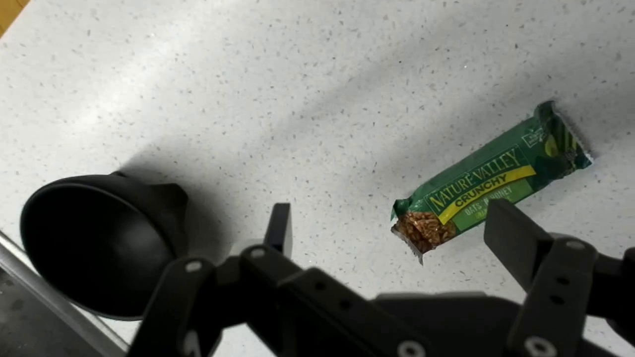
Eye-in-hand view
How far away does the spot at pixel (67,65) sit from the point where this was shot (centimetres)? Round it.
27 cm
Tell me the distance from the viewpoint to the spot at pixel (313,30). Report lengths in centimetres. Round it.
23 cm
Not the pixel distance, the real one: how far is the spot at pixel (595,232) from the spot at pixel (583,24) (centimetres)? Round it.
14 cm
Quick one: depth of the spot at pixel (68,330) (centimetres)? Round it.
39 cm
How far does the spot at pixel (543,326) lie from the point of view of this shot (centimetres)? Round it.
8 cm
